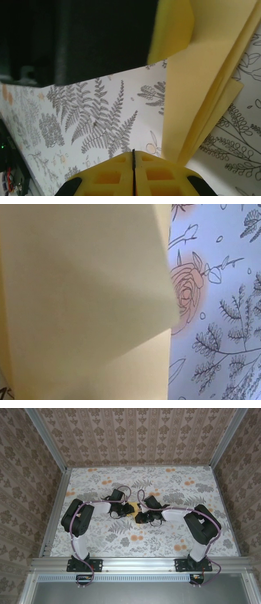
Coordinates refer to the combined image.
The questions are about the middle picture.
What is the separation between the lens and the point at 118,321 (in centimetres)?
9.7

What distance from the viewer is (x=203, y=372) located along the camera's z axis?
0.515 feet

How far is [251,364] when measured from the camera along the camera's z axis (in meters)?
0.201

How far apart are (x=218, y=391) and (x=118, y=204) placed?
12.1cm

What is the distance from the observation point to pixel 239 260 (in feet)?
0.498

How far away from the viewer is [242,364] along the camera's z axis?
0.625 ft

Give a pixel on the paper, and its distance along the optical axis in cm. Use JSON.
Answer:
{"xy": [78, 245], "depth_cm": 8.0}

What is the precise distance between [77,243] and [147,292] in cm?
3.3

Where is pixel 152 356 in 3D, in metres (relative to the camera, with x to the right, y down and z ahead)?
(0.007, 0.018, 0.119)

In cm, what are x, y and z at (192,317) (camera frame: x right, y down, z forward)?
(2.3, 0.6, 13.5)

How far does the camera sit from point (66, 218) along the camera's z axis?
0.249 feet

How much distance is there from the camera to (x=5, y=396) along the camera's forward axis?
0.078 meters

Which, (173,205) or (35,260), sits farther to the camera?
(173,205)

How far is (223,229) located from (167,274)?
0.037 m

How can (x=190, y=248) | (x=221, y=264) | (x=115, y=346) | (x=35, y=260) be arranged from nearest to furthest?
(x=35, y=260), (x=115, y=346), (x=190, y=248), (x=221, y=264)

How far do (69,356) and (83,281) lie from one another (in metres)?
0.020

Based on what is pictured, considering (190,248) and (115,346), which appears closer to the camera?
(115,346)

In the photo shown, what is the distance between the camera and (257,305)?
0.182 m
